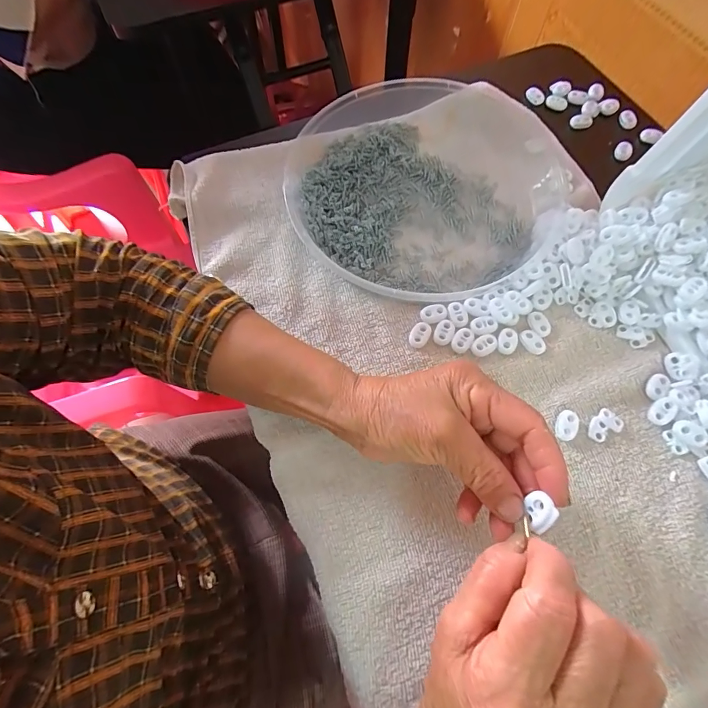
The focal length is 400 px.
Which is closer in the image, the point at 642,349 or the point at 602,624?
the point at 602,624

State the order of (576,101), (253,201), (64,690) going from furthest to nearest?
(576,101) → (253,201) → (64,690)

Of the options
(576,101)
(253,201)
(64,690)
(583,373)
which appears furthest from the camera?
(576,101)

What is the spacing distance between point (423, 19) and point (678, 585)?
83.5 centimetres

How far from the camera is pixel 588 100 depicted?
0.440m

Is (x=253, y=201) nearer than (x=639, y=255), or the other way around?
(x=639, y=255)

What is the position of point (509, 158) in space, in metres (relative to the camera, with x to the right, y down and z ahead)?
(0.154, -0.194, 0.396)

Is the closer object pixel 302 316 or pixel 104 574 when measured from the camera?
pixel 104 574

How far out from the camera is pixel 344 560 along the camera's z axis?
0.258 m

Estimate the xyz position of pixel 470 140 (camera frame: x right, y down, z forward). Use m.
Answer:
(0.115, -0.211, 0.395)

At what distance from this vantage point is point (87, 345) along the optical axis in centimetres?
26.9

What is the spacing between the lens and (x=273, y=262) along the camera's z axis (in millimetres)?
349

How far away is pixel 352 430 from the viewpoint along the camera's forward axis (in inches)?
9.39

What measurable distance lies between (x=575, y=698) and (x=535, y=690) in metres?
0.014

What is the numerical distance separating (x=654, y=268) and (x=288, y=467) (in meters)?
0.324

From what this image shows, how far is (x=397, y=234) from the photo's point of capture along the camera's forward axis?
359 millimetres

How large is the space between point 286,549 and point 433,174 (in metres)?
0.419

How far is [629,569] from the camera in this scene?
257mm

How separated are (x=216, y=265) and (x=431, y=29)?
643mm

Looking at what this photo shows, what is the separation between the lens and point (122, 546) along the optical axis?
23.3cm

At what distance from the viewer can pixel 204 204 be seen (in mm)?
366

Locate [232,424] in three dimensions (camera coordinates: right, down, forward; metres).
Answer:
(-0.147, 0.085, 0.482)

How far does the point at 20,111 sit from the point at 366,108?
686 millimetres
